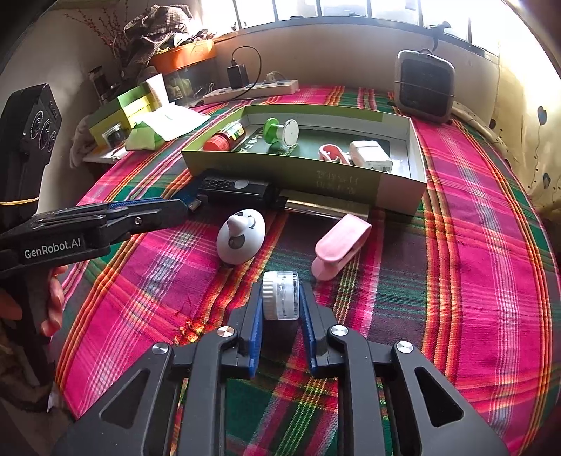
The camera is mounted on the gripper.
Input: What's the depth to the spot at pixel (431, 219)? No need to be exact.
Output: 149 millimeters.
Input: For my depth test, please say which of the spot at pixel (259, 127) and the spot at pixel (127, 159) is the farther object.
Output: The spot at pixel (127, 159).
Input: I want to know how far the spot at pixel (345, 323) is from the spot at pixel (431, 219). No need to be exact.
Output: 117 millimeters.
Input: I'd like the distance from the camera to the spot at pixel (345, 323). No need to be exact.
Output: 113 millimeters.
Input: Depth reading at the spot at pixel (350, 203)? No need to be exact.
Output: 161 millimeters.
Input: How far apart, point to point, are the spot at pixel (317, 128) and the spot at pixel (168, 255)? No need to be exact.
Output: 243 millimeters.
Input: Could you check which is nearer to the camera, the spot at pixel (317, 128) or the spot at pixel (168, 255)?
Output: The spot at pixel (168, 255).
